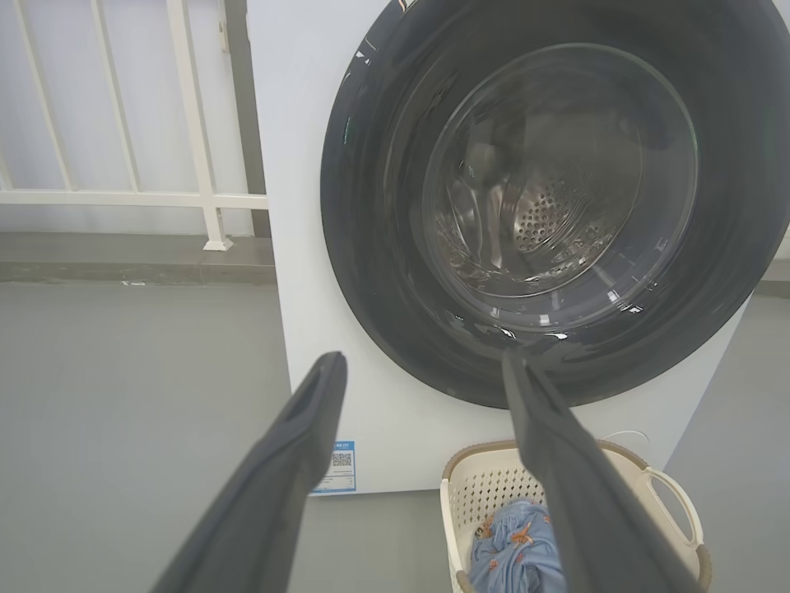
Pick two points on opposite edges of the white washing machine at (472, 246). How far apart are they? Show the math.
Physical size ≈ 54.1 cm
Endpoints: (274, 246), (777, 246)
Size in pixels = 777 − 274 = 503 px
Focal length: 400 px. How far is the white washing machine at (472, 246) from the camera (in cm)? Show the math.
Depth = focal length × physical size ÷ size in pixels = 400 × 54.1 ÷ 503 = 43.0 cm
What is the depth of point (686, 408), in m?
0.621
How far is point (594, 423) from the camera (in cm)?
60.5
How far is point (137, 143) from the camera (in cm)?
114.9
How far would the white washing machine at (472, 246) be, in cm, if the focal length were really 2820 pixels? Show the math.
Depth = focal length × physical size ÷ size in pixels = 2820 × 54.1 ÷ 503 = 303.3 cm
